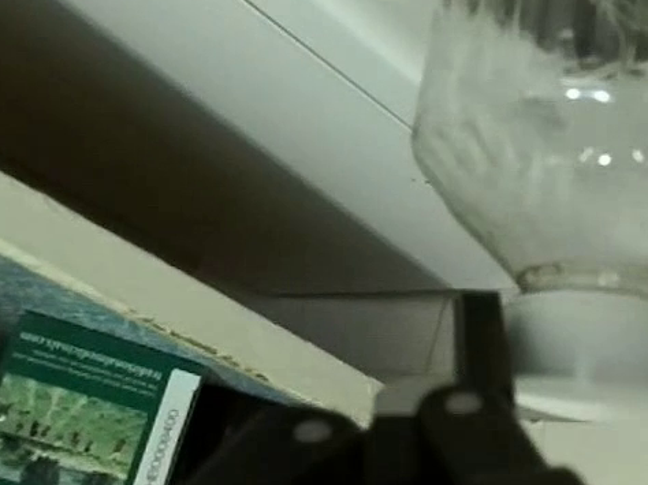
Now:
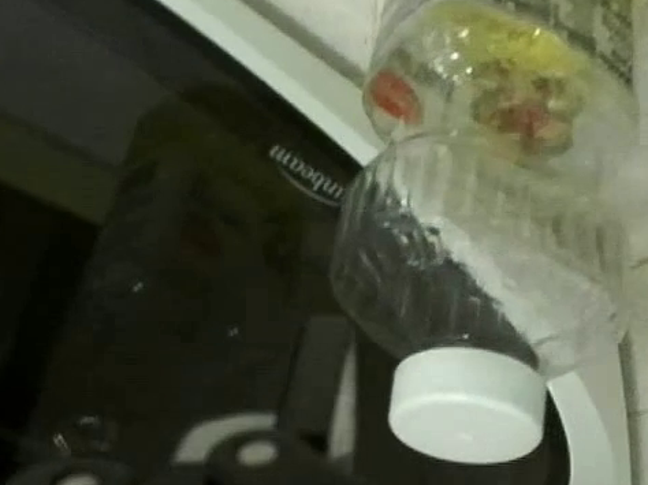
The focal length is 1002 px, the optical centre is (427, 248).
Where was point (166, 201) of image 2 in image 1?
out of view
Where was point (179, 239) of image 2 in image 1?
out of view
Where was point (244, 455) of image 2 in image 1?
on the gripper
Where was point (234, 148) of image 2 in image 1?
out of view
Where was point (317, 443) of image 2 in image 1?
on the gripper
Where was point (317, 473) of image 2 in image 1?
on the gripper
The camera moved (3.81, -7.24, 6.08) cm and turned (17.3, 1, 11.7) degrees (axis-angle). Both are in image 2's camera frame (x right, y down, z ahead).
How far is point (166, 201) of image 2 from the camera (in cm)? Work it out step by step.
Same point in image 1: out of view, so can't triangulate
Depth: about 32.6 cm
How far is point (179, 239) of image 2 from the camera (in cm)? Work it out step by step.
Same point in image 1: out of view, so can't triangulate
Depth: about 32.4 cm
